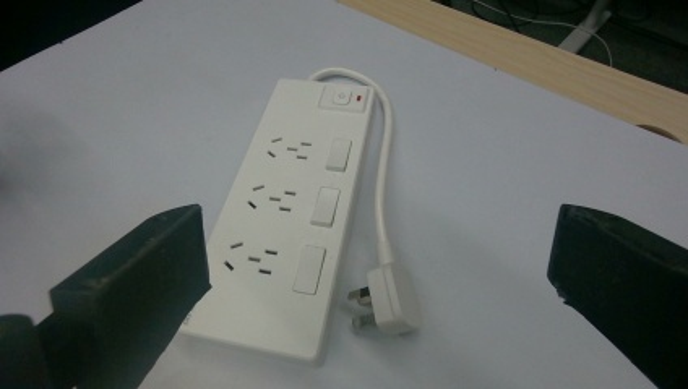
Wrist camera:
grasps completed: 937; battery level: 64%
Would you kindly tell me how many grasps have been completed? 937 grasps have been completed.
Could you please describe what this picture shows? A white power strip with its cable and plug lies on a pale surface, with two dark gripper fingers at the sides of the view.
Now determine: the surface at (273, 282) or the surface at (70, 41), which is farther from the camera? The surface at (70, 41)
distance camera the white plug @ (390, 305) ~189 millimetres
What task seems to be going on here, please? Possibly reaching for a power strip
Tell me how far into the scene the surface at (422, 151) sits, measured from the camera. ~285 millimetres
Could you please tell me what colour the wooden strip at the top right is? It is light brown.
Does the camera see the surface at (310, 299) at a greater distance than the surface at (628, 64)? No
